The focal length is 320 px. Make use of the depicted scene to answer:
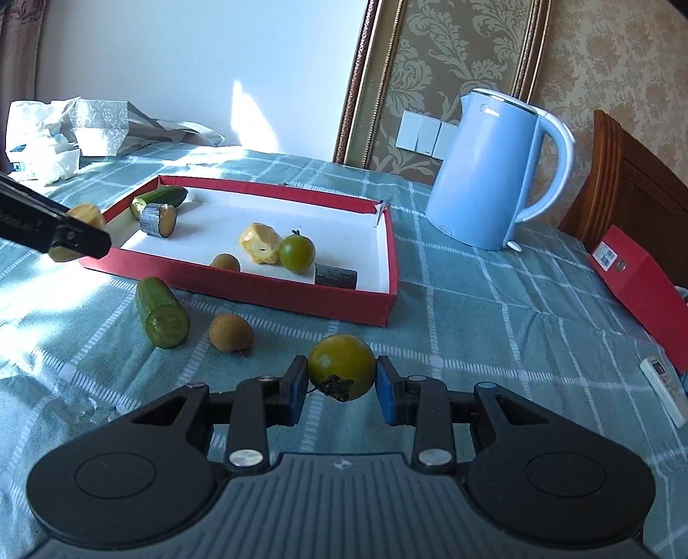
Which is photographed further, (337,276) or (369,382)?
(337,276)

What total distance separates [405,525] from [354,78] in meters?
0.732

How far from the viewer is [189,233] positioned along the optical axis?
1.081 feet

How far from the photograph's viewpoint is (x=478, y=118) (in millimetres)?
386

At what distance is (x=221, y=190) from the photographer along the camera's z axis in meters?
0.393

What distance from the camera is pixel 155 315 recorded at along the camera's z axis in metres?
0.196

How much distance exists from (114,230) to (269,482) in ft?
1.197

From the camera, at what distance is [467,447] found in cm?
18.0

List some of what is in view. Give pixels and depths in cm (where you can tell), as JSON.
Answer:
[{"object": "red box", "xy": [636, 280]}, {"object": "tray", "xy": [241, 283], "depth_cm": 24.6}, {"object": "white remote", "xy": [664, 391]}, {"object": "blue kettle", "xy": [490, 171], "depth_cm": 40.4}, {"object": "green tomato", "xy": [341, 360], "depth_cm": 13.2}, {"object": "brown fruit", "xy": [231, 333], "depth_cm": 20.9}]

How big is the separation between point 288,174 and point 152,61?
64.9 centimetres

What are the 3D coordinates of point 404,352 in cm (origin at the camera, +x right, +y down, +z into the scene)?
(5.1, 5.3, 25.3)

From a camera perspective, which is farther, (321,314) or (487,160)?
(487,160)

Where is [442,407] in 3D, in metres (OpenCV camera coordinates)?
(0.026, 0.032, 0.077)

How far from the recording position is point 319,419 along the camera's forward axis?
0.195 m

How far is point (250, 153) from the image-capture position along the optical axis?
2.005ft

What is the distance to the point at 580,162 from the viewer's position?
0.666 m

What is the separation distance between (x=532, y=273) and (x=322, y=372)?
16.83 inches

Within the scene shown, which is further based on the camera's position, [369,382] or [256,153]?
[256,153]
